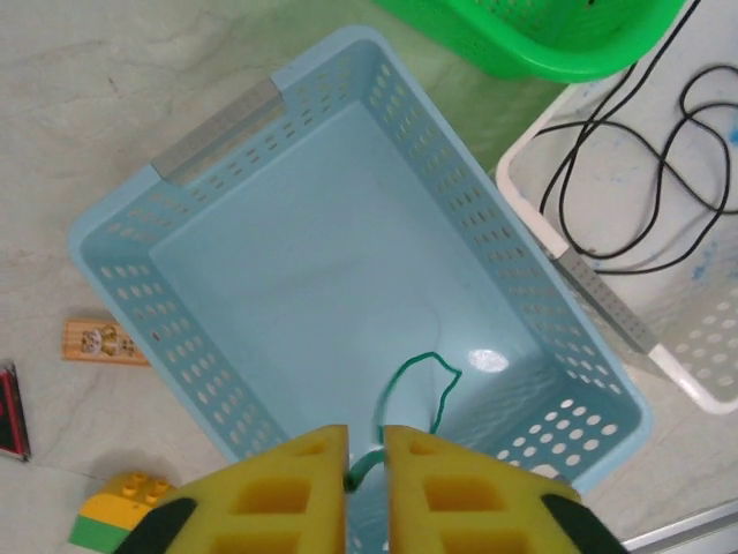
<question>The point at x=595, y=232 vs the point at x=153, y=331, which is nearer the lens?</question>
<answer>The point at x=153, y=331.</answer>
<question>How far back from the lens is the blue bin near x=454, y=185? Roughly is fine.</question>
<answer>29 cm.</answer>
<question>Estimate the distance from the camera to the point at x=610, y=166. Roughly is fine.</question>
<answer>34 cm.</answer>
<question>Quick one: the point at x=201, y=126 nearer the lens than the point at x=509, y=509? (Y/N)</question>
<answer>N.</answer>
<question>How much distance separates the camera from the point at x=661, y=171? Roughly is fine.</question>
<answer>34 cm.</answer>
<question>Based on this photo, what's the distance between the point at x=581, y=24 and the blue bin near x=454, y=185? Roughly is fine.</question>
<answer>15 cm.</answer>
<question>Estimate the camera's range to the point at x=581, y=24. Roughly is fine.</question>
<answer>30 cm.</answer>
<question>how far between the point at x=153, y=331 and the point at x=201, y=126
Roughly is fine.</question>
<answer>12 cm.</answer>
